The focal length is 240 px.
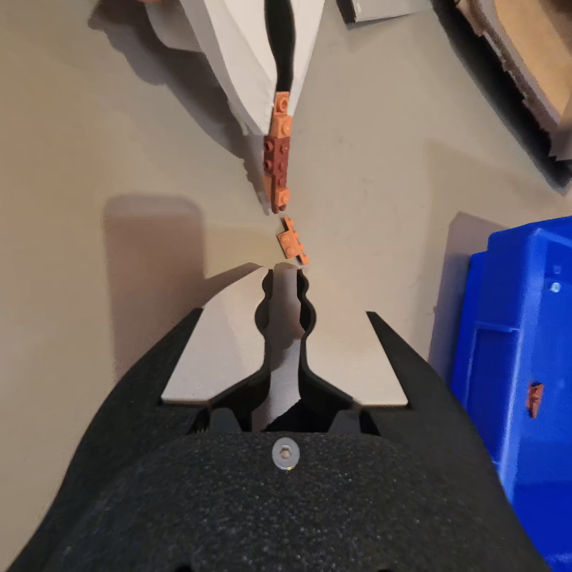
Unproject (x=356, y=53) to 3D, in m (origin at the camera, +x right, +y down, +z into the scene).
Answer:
(0.049, -0.160, 0.165)

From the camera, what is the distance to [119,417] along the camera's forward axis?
0.06 meters

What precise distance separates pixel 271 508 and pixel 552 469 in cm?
33.4

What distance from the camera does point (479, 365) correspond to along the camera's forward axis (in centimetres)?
15.6

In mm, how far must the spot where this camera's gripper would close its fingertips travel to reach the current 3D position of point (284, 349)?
50

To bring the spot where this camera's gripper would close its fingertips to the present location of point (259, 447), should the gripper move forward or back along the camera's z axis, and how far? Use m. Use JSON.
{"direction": "back", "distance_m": 0.094}

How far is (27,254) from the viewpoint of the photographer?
0.12 m

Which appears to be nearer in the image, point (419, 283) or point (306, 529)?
point (306, 529)

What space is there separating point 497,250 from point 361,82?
147 millimetres

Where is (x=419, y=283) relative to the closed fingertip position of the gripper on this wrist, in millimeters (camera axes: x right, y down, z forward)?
(102, 7, 38)

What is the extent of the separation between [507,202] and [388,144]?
12.4 cm

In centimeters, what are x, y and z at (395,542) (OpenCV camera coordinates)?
(1.8, 4.2, 3.9)

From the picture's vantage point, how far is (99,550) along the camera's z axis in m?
0.04

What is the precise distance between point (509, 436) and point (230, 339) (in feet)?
0.55

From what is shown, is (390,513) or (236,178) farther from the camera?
(236,178)

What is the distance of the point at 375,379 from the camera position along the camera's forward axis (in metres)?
0.07

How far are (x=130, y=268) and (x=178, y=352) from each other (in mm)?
80

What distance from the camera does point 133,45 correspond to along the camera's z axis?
13.0cm

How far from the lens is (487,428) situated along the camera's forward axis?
0.14 meters

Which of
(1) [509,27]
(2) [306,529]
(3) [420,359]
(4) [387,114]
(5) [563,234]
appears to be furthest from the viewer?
(1) [509,27]

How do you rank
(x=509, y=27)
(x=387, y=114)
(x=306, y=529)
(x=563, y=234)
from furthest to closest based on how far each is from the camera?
(x=509, y=27)
(x=387, y=114)
(x=563, y=234)
(x=306, y=529)

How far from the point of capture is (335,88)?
162mm

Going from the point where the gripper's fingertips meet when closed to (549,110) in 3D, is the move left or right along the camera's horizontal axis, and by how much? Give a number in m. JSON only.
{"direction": "right", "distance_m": 0.198}

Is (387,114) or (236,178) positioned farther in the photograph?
(387,114)

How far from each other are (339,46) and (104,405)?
232 millimetres

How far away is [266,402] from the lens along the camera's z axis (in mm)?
152

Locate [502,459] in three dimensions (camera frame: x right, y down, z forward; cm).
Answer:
(12.2, 9.8, 13.5)
